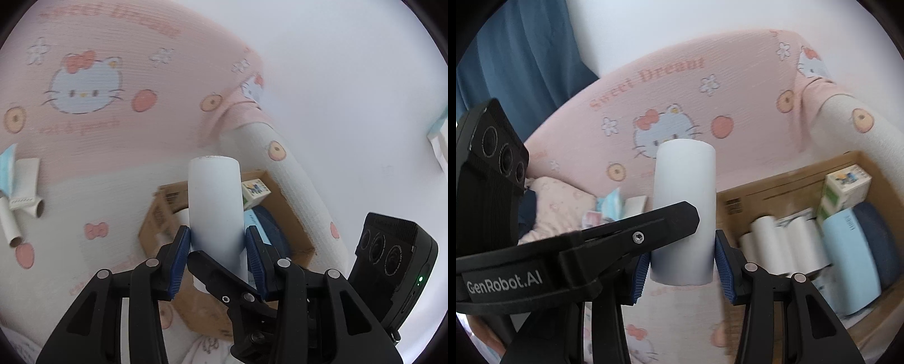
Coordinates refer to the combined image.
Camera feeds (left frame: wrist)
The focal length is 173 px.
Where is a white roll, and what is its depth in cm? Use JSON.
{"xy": [215, 202], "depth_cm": 11.5}
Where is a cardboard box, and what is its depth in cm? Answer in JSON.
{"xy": [291, 224], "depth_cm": 41.2}
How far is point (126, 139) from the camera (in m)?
0.418
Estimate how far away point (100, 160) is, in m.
0.369
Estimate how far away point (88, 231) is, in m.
0.275
